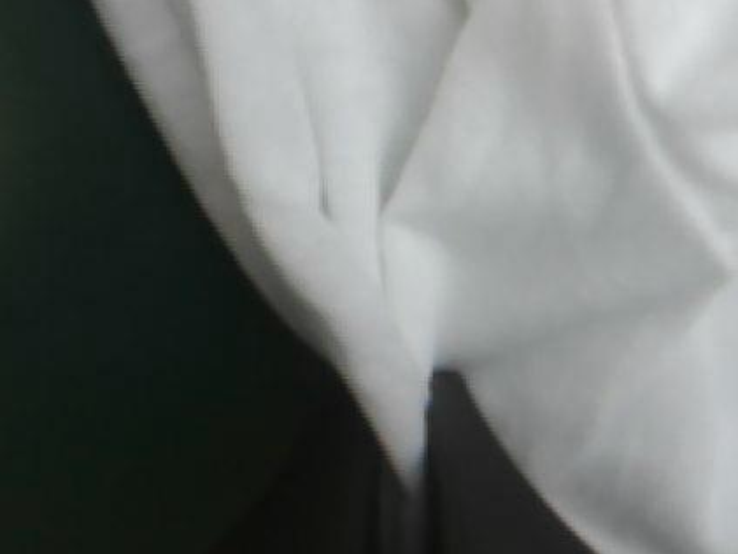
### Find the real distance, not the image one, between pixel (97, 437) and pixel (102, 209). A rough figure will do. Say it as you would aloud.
Three centimetres.

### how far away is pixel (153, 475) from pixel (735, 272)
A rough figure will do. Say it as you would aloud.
Eight centimetres.

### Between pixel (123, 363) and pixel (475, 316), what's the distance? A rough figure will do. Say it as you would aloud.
Five centimetres.

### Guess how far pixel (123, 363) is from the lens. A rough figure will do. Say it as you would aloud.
Twelve centimetres.

